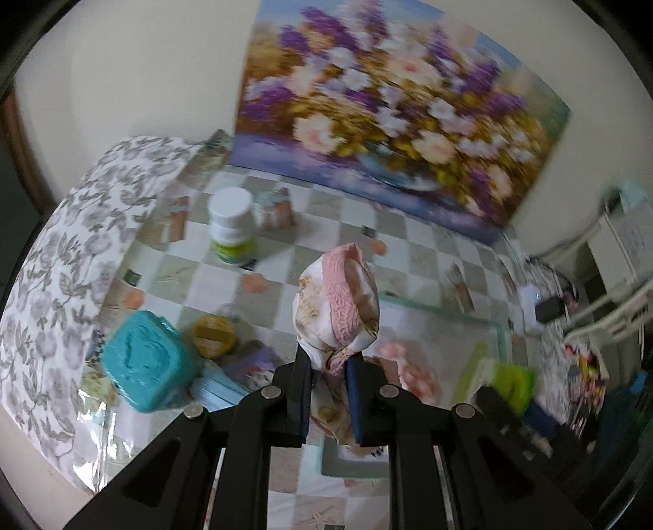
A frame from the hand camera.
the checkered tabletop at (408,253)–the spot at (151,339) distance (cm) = 38.3
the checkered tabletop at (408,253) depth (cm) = 40.3
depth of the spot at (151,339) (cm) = 17.8
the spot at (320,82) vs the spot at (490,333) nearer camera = spot at (320,82)
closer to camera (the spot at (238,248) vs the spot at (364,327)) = spot at (364,327)
